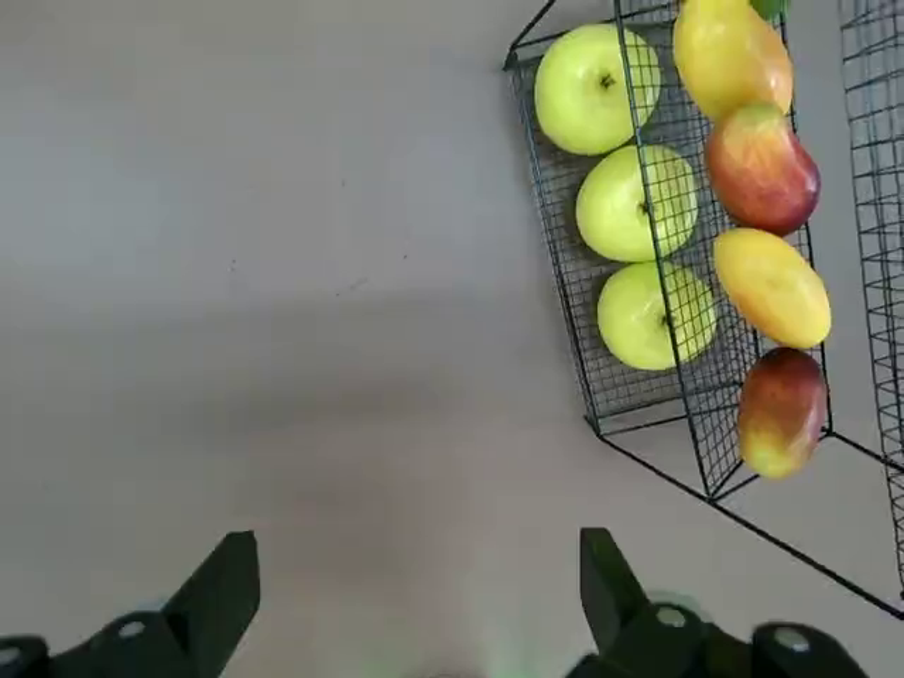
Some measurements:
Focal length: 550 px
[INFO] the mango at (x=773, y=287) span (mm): 112
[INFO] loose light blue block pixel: loose light blue block not visible
